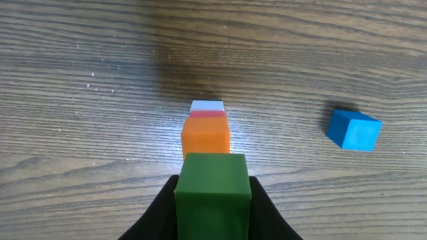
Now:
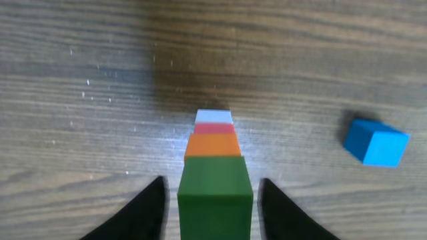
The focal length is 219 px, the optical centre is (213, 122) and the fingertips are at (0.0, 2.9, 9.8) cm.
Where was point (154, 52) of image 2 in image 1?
[153, 47]
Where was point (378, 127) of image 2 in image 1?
[356, 116]
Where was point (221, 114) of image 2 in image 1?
[214, 104]
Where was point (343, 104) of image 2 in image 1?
[325, 95]
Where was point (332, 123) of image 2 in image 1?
[315, 113]
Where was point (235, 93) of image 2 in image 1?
[227, 85]
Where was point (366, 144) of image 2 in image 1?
[344, 131]
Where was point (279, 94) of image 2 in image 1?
[266, 86]
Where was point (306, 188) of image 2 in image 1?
[293, 173]
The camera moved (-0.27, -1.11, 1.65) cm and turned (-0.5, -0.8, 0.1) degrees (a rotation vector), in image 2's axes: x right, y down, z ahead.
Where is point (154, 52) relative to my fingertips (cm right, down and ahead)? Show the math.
In image 1: (153, 47)
Lens distortion: small
Corrected for the turn = (153, 47) rotated by (0.5, 0.8, -0.1) degrees = (156, 45)
Disparity in y = 45 - 52 = -7 px, too small to triangulate
Estimated depth ~ 15.7 cm
Right of the camera = (x - centre x) * depth / focal length = (154 - 213) * 15.7 / 219 = -4.2 cm
Down from the camera = (y - centre y) * depth / focal length = (52 - 122) * 15.7 / 219 = -5.0 cm
From the fingertips = (right, down, depth) - fingertips = (-4.2, -5.0, 15.7) - (0.0, 2.9, 9.8) = (-4.2, -7.9, 5.9) cm
Would the fingertips close on that exact spot? no
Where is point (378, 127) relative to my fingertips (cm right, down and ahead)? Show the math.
In image 1: (356, 116)
Lens distortion: small
Corrected for the turn = (356, 116) rotated by (0.5, 0.8, -0.1) degrees = (360, 114)
Disparity in x = 360 - 378 = -18 px
Pixels from centre = 360 - 213 = 147 px
Depth = (focal length * move right - pixels from centre * move ahead) / disparity = (219 * (-0.27) - 147 * 1.65) / (-18) = (-59.13 - 242.55) / (-18) = -301.68 / (-18) = 16.8 cm
Right of the camera = (x - centre x) * depth / focal length = (378 - 213) * 16.8 / 219 = 12.7 cm
Down from the camera = (y - centre y) * depth / focal length = (127 - 122) * 16.8 / 219 = 0.4 cm
From the fingertips = (right, down, depth) - fingertips = (12.7, 0.4, 16.8) - (0.0, 2.9, 9.8) = (12.7, -2.5, 7.0) cm
Would the fingertips close on that exact spot? no
